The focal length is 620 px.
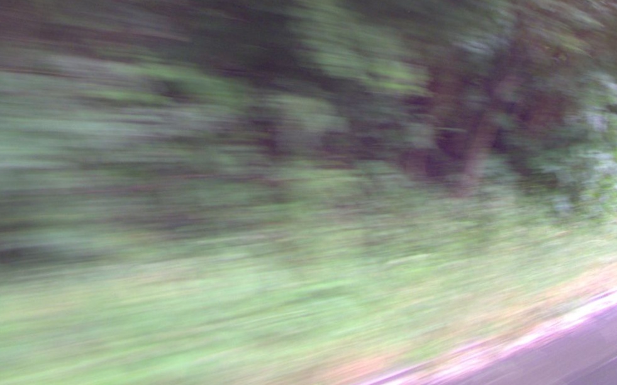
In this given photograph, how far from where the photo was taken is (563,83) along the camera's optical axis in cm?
930

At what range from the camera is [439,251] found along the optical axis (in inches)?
254

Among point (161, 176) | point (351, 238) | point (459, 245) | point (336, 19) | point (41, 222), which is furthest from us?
point (459, 245)

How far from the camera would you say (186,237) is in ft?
18.1

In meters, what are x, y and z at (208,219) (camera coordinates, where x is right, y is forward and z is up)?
(-0.96, 5.90, -0.25)

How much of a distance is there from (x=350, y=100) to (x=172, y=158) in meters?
2.42

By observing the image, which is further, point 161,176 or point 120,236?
point 161,176

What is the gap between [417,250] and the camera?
6529 millimetres

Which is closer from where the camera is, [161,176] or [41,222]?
[41,222]

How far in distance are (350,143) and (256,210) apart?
4.14 meters

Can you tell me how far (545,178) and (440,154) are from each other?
183 centimetres

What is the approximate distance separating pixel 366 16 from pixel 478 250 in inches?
110

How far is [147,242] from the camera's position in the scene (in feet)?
17.2

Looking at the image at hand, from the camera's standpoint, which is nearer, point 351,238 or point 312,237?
point 312,237

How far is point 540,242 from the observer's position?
24.0 ft

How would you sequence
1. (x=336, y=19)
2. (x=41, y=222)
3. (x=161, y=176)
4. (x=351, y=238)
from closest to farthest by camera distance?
(x=41, y=222), (x=336, y=19), (x=161, y=176), (x=351, y=238)

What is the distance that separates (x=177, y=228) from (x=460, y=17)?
10.4 feet

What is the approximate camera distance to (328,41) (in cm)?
488

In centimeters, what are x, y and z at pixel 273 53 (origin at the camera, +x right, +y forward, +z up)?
(-42, 742, 162)

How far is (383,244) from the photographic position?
5.69 meters

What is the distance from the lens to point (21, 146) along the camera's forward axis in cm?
342

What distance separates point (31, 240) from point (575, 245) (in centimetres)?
573

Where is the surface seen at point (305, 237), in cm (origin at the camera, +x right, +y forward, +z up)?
(-4, 517, -35)
